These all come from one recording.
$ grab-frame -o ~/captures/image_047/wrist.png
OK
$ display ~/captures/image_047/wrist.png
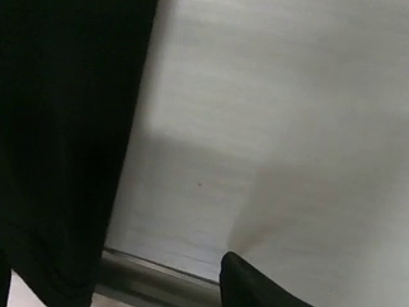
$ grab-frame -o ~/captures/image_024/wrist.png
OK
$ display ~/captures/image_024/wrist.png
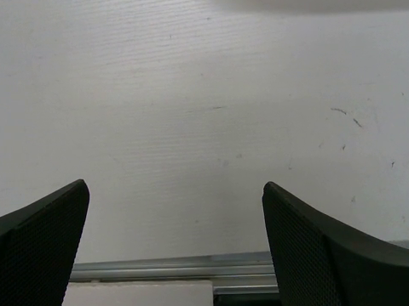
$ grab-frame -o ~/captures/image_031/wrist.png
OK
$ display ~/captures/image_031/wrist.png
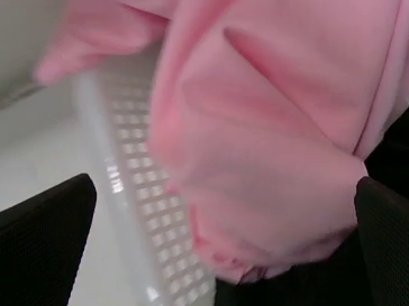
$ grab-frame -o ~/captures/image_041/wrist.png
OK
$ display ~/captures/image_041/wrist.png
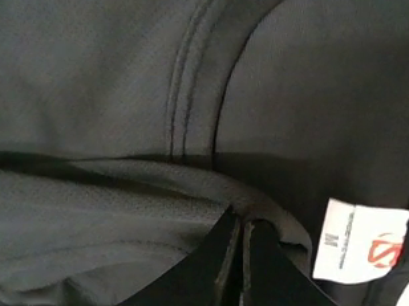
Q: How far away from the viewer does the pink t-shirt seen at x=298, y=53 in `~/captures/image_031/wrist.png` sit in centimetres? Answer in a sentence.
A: The distance from the camera to the pink t-shirt seen at x=298, y=53 in `~/captures/image_031/wrist.png` is 20.9cm.
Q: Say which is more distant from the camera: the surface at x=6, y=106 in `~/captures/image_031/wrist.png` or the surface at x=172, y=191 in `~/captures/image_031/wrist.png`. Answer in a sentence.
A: Of the surface at x=6, y=106 in `~/captures/image_031/wrist.png` and the surface at x=172, y=191 in `~/captures/image_031/wrist.png`, the camera is farther from the surface at x=6, y=106 in `~/captures/image_031/wrist.png`.
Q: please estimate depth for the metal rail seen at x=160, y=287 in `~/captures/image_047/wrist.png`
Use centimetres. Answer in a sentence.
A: The z-distance from the camera to the metal rail seen at x=160, y=287 in `~/captures/image_047/wrist.png` is 16.5cm.
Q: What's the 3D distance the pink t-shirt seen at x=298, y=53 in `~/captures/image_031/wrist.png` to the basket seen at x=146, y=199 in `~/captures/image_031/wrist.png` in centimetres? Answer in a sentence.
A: The vector from the pink t-shirt seen at x=298, y=53 in `~/captures/image_031/wrist.png` to the basket seen at x=146, y=199 in `~/captures/image_031/wrist.png` has a length of 12.9cm.
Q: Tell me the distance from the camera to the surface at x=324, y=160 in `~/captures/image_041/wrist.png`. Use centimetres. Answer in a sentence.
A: Looking through the camera, the surface at x=324, y=160 in `~/captures/image_041/wrist.png` is about 15.1cm away.
